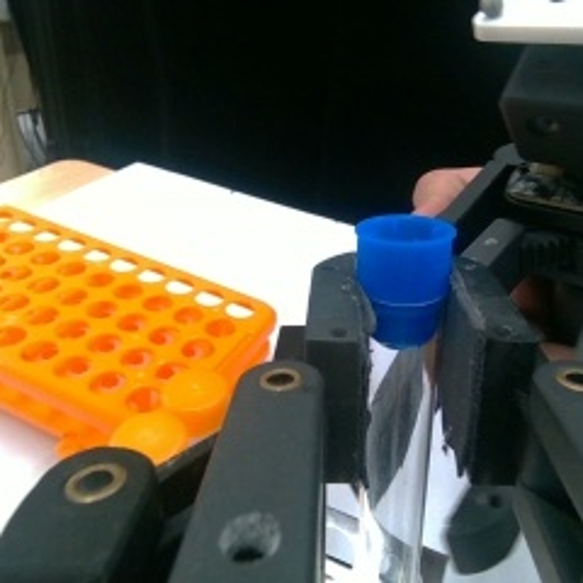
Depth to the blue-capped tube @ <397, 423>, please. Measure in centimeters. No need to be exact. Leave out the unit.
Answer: 10
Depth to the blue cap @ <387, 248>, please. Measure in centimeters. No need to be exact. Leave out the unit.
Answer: 10
